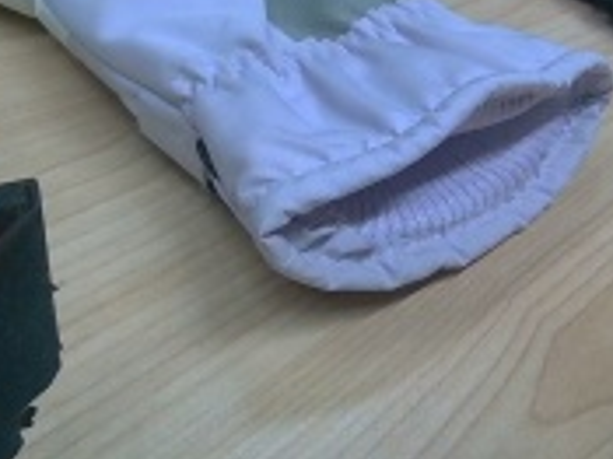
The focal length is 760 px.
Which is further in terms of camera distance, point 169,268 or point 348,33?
point 348,33

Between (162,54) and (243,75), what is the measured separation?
2.4cm

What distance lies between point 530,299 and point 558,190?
0.039 metres

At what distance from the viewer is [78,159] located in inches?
8.04

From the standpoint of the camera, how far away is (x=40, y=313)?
8.7 cm

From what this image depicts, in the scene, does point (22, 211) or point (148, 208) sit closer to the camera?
point (22, 211)

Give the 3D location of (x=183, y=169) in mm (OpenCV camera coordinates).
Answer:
(-32, -16, 203)

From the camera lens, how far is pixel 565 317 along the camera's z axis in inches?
6.81

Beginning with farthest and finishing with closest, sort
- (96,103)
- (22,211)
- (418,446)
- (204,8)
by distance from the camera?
1. (96,103)
2. (204,8)
3. (418,446)
4. (22,211)

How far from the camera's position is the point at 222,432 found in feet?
0.480

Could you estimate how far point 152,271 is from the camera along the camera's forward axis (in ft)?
0.577

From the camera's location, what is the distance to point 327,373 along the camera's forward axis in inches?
6.21

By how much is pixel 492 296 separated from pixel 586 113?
65 mm

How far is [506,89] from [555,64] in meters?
0.021

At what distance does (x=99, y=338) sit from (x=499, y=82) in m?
0.105

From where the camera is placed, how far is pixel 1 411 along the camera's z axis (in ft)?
0.265

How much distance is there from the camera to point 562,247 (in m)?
0.190

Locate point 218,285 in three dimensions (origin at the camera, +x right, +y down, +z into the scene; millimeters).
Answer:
(-19, 12, 174)

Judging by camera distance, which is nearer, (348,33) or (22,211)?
(22,211)

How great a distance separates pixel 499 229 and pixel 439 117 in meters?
0.038

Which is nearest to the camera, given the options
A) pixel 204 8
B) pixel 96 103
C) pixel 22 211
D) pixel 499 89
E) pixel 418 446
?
pixel 22 211

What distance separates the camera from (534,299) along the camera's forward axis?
0.578 ft

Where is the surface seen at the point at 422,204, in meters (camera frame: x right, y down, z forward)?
(0.028, -0.006, 0.179)
